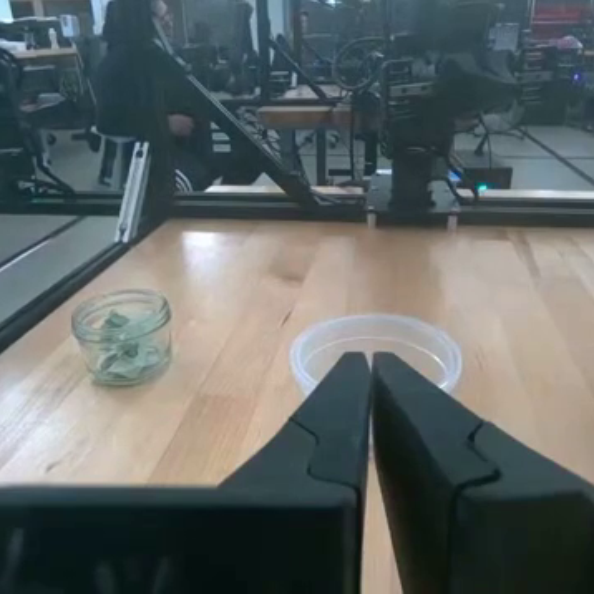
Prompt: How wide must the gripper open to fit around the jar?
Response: About 66mm, judging by the image.

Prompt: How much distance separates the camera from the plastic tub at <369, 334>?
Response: 378mm, roughly.

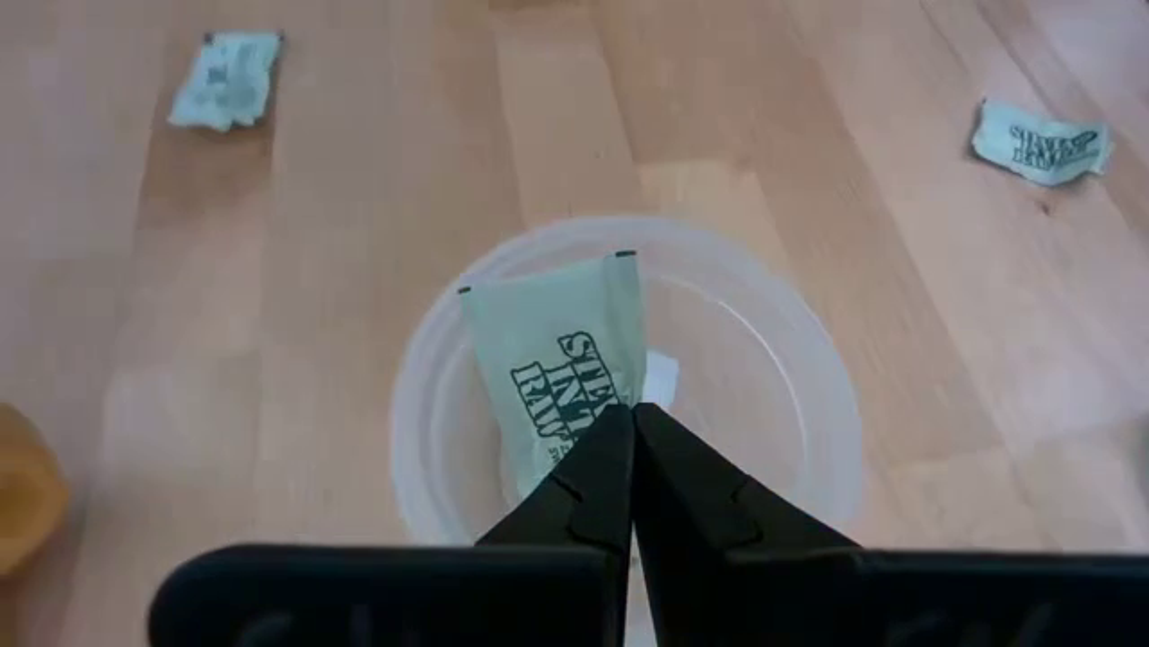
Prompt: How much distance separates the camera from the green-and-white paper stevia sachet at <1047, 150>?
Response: 234mm, roughly.

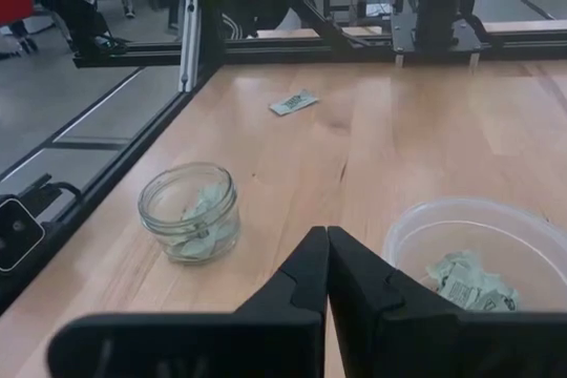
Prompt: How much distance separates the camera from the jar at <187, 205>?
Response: 272mm, roughly.

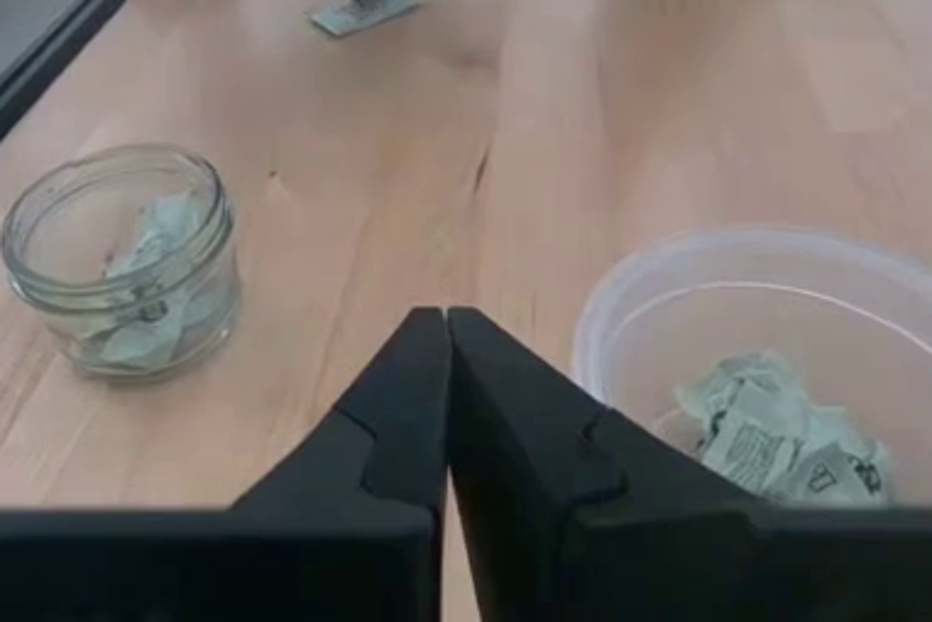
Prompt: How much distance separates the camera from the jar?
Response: 269mm, roughly.

